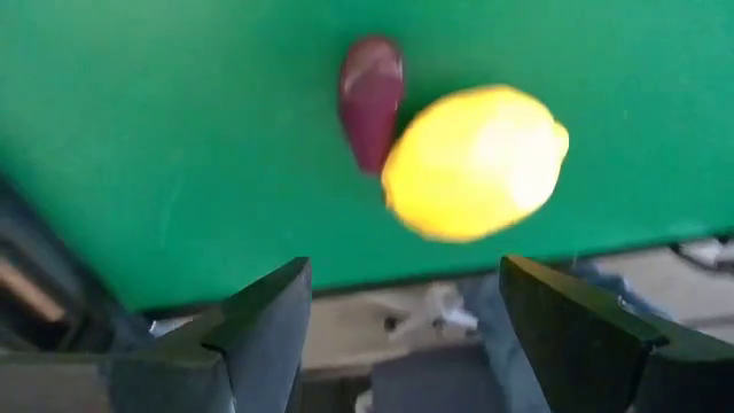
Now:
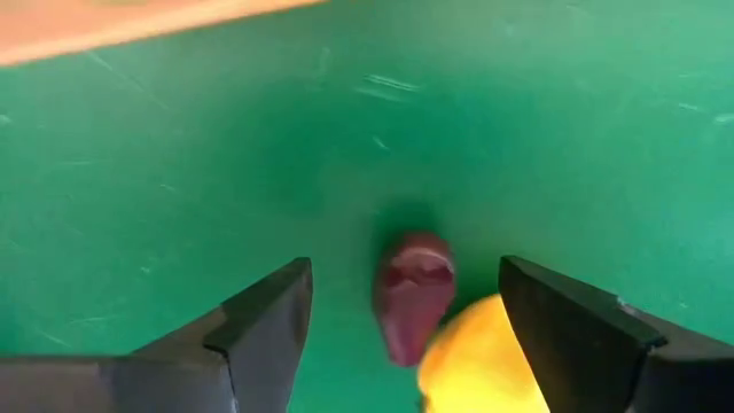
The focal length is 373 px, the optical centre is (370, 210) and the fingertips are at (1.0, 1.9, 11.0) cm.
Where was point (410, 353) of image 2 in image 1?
[373, 155]
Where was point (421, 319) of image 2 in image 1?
[378, 115]
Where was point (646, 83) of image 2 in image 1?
out of view
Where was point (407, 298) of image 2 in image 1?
[361, 95]
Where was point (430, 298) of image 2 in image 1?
[384, 93]
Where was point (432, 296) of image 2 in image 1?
[386, 91]
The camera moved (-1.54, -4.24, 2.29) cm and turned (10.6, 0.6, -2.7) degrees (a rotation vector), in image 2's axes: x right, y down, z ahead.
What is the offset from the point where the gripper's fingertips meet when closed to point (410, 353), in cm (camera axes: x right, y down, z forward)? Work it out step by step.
In image 1: (373, 155)
Lens distortion: small
Corrected for the turn = (373, 155) rotated by (-10.6, -0.6, 2.7) degrees = (370, 224)
Shift in y = 224 - 353 = -129 px
Pixels from centre = 224 - 210 = 14 px
Depth = (focal length * move down - pixels from centre * move ahead) / shift = (373 * (-4.24) - 14 * 2.29) / (-129) = (-1581.52 - 32.06) / (-129) = -1613.58 / (-129) = 12.5 cm
Right of the camera = (x - centre x) * depth / focal length = (410 - 370) * 12.5 / 373 = 1.3 cm
Down from the camera = (y - centre y) * depth / focal length = (353 - 210) * 12.5 / 373 = 4.8 cm
Offset = (right, down, depth) - fingertips = (1.3, 4.8, 12.5) - (1.0, 1.9, 11.0) = (0.3, 2.9, 1.5) cm
If I closed now, would that point be between the fingertips? no
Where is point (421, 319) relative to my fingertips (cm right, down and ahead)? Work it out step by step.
In image 1: (378, 115)
Lens distortion: small
Corrected for the turn = (378, 115) rotated by (-10.6, -0.6, 2.7) degrees = (377, 186)
Shift in y = 186 - 319 = -133 px
Pixels from centre = 186 - 210 = -24 px
Depth = (focal length * move down - pixels from centre * move ahead) / shift = (373 * (-4.24) - (-24) * 2.29) / (-133) = (-1581.52 - (-54.96)) / (-133) = -1526.56 / (-133) = 11.5 cm
Right of the camera = (x - centre x) * depth / focal length = (421 - 370) * 11.5 / 373 = 1.6 cm
Down from the camera = (y - centre y) * depth / focal length = (319 - 210) * 11.5 / 373 = 3.4 cm
Offset = (right, down, depth) - fingertips = (1.6, 3.4, 11.5) - (1.0, 1.9, 11.0) = (0.6, 1.5, 0.5) cm
If I closed now, would that point be between the fingertips? maybe
